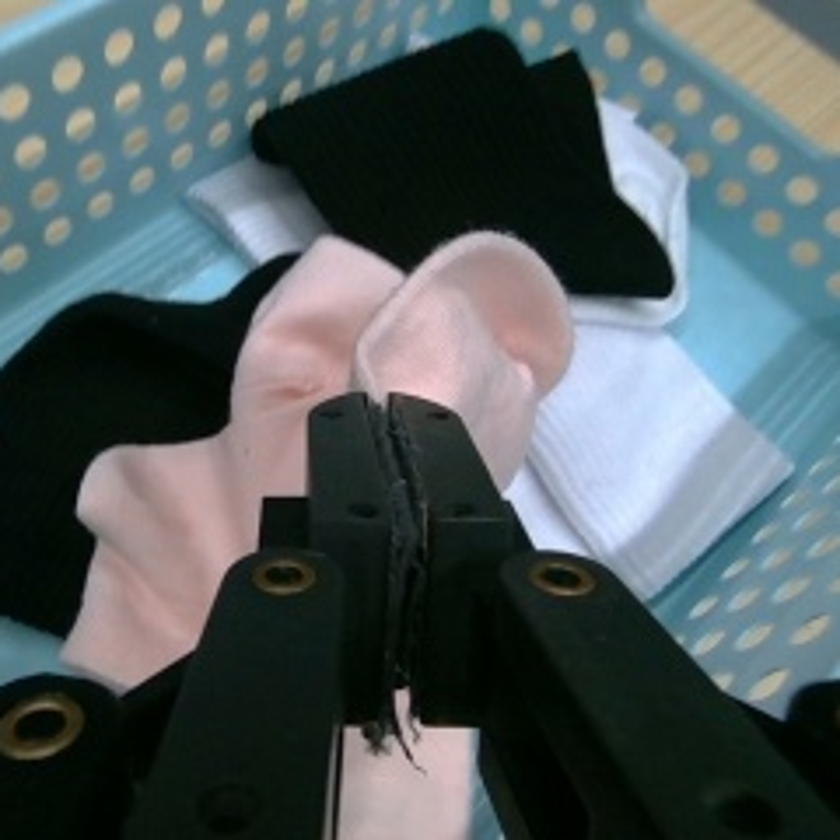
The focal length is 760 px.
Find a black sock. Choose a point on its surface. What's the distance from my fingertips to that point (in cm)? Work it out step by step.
Where the fingertips would meet: pixel (376, 470), depth ≈ 11.4 cm
Black sock: pixel (439, 148), depth ≈ 22.2 cm
Ahead = object depth - fingertip depth = 22.2 - 11.4 = 10.8 cm
Right of the fingertips ≈ 2.8 cm
Down from the fingertips ≈ -8.7 cm
Total distance = √(ahead² + right² + down²) = √(10.8² + 2.8² + (-8.7)²) = 14.1 cm
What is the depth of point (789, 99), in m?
0.306
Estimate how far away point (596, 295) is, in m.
0.224
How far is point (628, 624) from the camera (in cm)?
6.7
